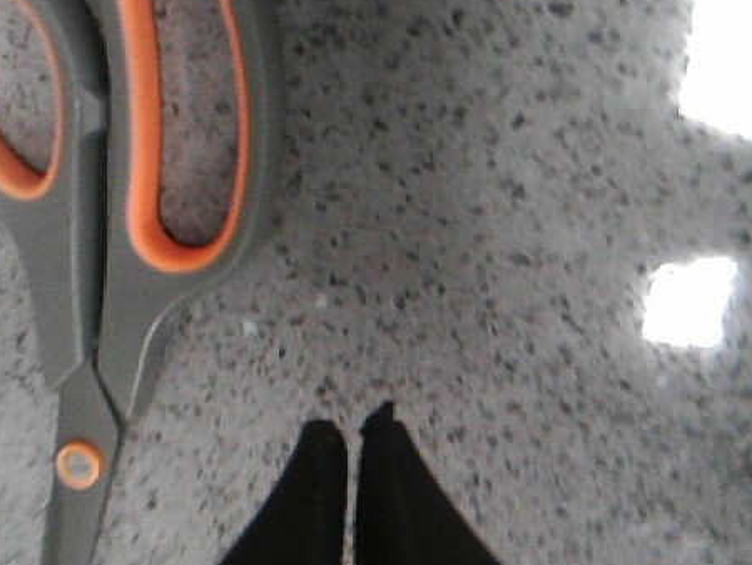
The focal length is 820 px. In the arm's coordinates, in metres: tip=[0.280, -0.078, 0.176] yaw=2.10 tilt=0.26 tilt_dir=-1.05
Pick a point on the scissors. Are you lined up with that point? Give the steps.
Scissors: pixel (109, 273)
Going straight down, the gripper lands at: (421, 318)
Offset right in the image ≈ -0.064 m
Offset up in the image ≈ 0.005 m
Image right, in the arm's axes = (cos(yaw), sin(yaw)) = (cos(2.10), sin(2.10)) = (-0.505, 0.863)
Image up, in the arm's axes = (-sin(yaw), cos(yaw)) = (-0.863, -0.505)
Move = offset right × image right + offset up × image up = -0.064 × (-0.505, 0.863) + 0.005 × (-0.863, -0.505) = (0.028, -0.058) m
New position = tip + move = (0.280, -0.078) + (0.028, -0.058) = (0.308, -0.136) m
Distance to move = √(0.028² + (-0.058)²) = 0.064 m
Lined up (within 0.02 m)? 0.064 ≥ 0.02, so no
